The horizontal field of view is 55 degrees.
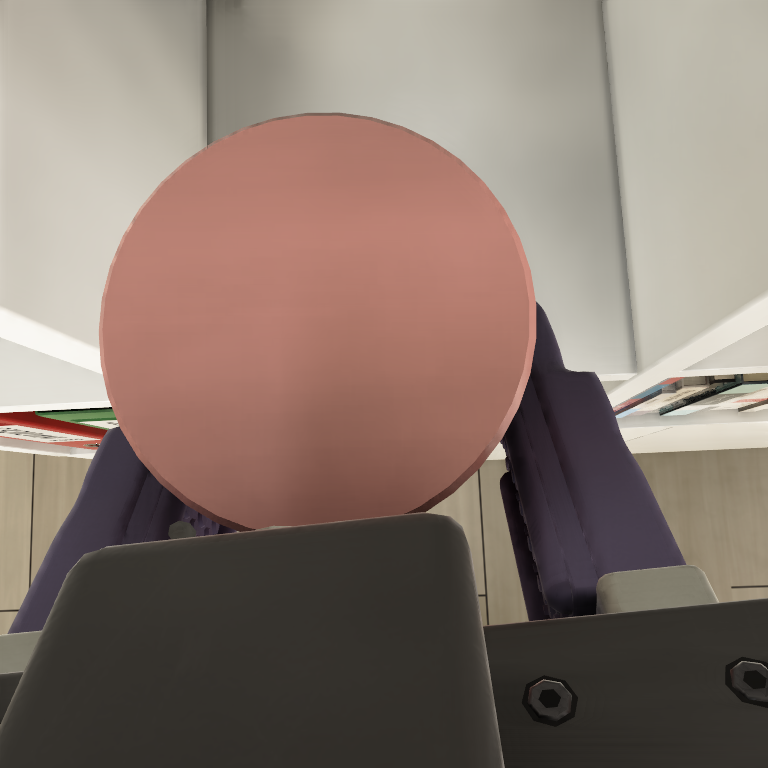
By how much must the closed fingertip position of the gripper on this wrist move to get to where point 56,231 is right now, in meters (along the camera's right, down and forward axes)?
(-0.123, -0.058, 0.129)

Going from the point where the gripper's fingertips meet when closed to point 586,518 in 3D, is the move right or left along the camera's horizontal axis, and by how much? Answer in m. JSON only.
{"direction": "right", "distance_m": 0.031}

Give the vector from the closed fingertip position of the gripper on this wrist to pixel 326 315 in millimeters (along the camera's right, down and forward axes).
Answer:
(-3, -7, -61)

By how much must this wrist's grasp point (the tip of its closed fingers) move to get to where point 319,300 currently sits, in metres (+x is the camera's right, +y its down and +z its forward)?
(-0.004, -0.009, -0.061)

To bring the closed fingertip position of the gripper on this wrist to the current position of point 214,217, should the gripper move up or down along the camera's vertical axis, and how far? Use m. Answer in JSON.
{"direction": "up", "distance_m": 0.021}

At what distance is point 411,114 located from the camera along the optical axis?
19.06 inches

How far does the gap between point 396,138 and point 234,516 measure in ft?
0.180

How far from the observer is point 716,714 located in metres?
0.062

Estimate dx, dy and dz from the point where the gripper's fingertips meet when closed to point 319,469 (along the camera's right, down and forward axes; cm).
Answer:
(-0.3, 1.3, -6.5)

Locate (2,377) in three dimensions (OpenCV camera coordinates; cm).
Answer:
(-24.9, -0.4, 47.8)

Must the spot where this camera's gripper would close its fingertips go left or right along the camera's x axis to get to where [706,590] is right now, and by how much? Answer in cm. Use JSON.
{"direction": "right", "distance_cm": 4.1}

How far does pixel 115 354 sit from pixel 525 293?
5.5 cm

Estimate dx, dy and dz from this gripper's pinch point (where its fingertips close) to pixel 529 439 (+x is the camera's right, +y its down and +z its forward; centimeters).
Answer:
(2.7, 1.1, -4.7)

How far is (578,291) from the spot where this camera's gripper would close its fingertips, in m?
0.329

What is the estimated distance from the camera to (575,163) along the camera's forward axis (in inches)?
18.50

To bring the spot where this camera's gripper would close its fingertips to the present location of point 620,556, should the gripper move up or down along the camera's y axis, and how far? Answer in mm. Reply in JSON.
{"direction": "down", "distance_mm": 23}

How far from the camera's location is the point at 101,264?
0.325 m

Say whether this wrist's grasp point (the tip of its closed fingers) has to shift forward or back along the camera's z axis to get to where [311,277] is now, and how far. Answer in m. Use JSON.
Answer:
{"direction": "back", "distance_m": 0.061}

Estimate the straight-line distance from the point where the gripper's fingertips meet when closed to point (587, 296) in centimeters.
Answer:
33.0

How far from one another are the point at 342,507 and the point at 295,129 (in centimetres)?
5.2
